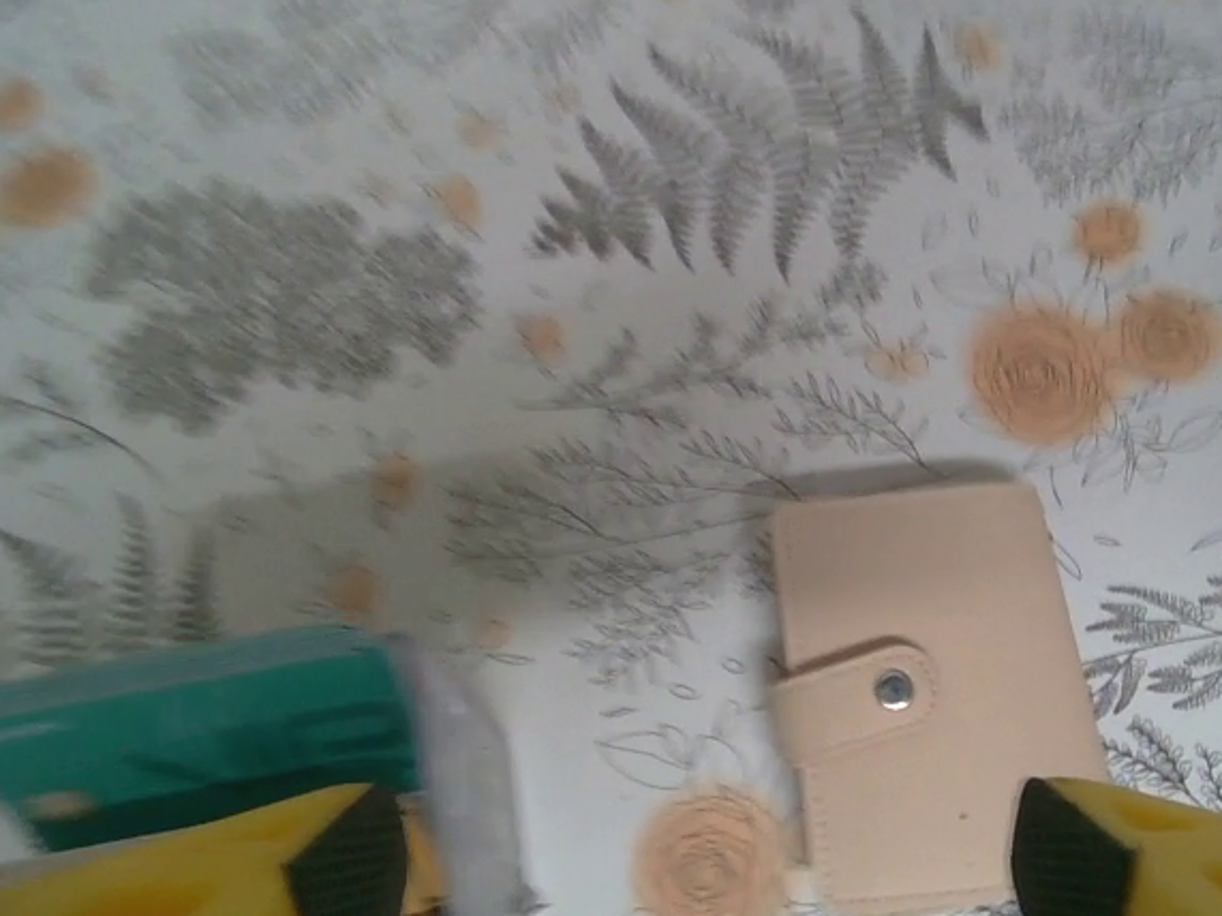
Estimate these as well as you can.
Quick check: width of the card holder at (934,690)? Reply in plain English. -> Just about 0.083 m.
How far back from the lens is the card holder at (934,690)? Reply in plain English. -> 0.214 m.
